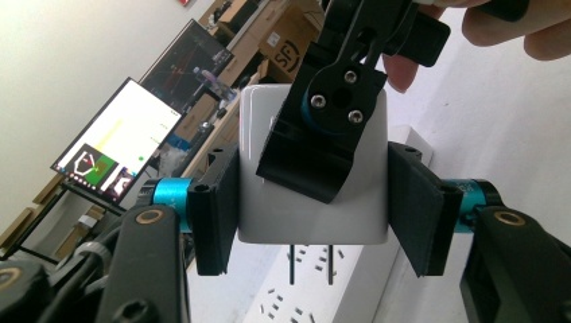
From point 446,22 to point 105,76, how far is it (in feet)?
8.85

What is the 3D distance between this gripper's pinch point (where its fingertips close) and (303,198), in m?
0.009

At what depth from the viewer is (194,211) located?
2.95 inches

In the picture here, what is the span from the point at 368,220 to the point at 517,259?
4.3 centimetres

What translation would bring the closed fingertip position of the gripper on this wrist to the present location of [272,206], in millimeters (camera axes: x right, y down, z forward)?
(-15, 12, 4)

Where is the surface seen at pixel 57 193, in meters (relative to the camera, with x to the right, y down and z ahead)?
(-1.888, 0.275, 2.401)

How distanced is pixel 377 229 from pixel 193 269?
1.398 ft

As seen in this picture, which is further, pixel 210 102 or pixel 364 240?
pixel 210 102

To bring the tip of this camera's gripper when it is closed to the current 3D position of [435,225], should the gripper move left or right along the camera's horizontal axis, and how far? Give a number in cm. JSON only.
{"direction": "right", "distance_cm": 2.7}

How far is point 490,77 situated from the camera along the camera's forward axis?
8.52 inches

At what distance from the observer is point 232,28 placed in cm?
285.4

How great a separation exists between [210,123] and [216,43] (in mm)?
533

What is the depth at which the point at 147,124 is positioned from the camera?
1.67 metres

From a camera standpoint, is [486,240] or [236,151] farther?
[236,151]

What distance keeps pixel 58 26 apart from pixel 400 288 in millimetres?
2945

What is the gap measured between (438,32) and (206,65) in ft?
6.12

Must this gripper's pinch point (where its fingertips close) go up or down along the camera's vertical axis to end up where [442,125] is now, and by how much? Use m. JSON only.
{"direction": "up", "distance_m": 0.033}

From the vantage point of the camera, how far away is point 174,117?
173.2 centimetres

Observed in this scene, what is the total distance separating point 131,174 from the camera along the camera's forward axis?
1.61 metres

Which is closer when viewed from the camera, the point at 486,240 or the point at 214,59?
the point at 486,240

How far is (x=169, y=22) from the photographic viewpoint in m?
2.53

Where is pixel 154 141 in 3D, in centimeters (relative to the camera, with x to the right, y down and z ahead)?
(-75.0, -10.5, 167.5)

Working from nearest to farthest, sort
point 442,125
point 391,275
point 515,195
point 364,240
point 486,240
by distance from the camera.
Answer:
1. point 486,240
2. point 364,240
3. point 515,195
4. point 391,275
5. point 442,125

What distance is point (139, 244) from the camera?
2.41 inches

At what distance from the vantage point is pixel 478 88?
21.9 centimetres

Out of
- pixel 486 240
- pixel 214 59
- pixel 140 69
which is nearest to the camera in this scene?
pixel 486 240

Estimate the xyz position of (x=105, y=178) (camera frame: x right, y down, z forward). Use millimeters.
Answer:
(-962, 98, 1560)
